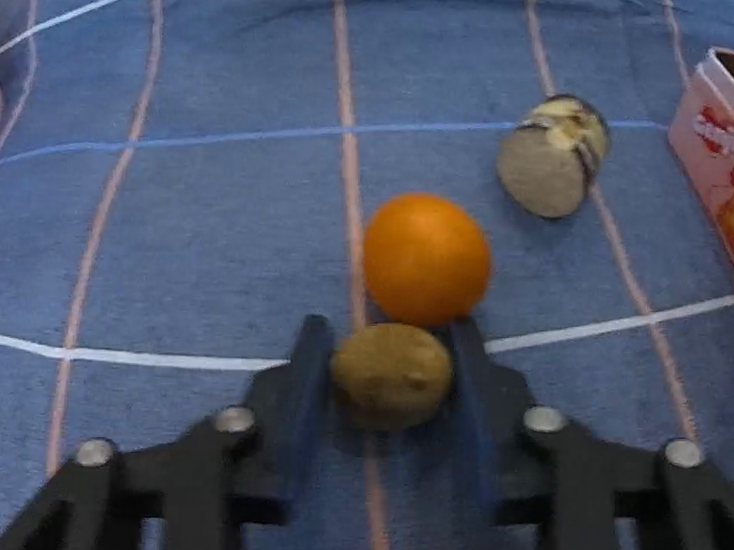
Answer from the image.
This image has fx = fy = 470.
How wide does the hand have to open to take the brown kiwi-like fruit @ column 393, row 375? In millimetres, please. ~27 mm
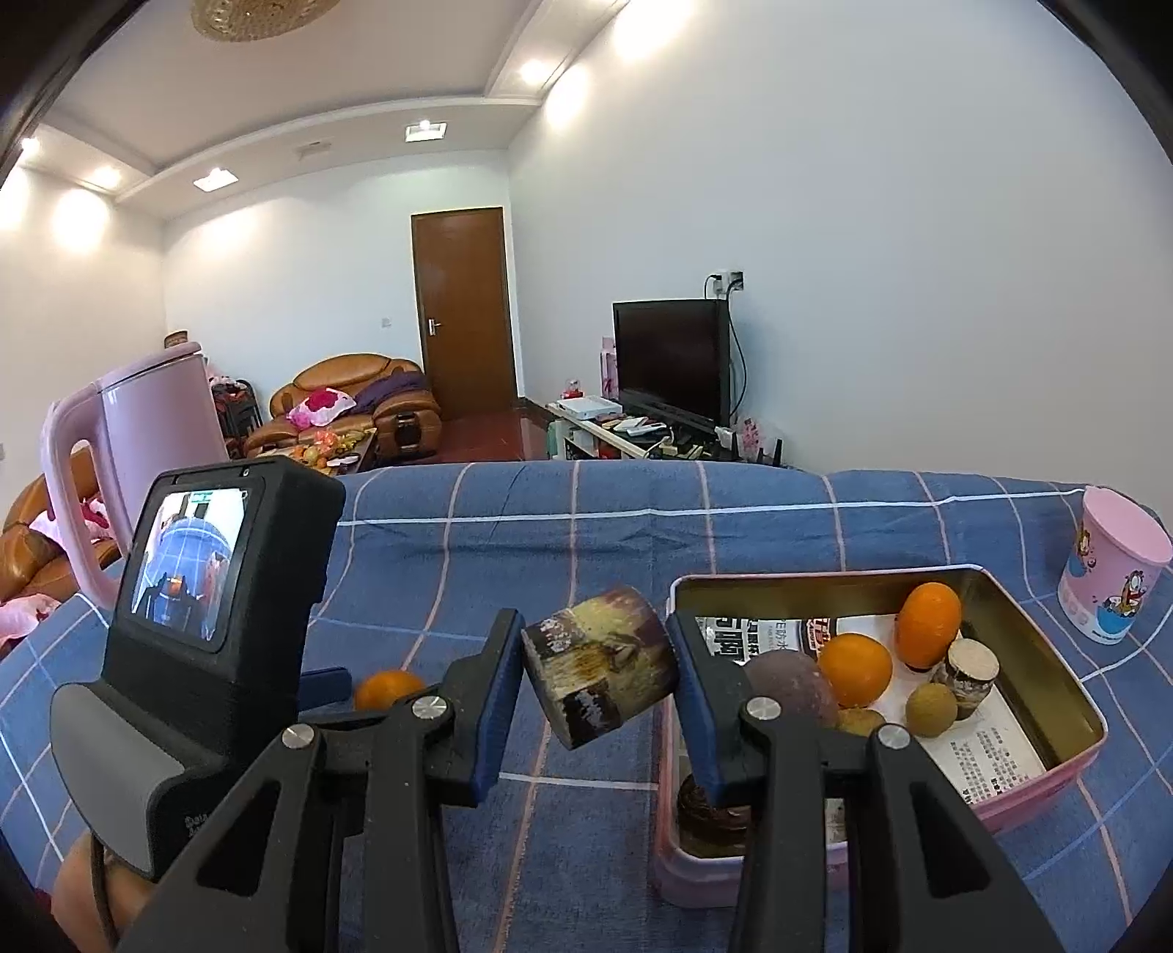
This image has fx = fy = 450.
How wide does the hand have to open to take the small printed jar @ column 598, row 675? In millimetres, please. ~32 mm
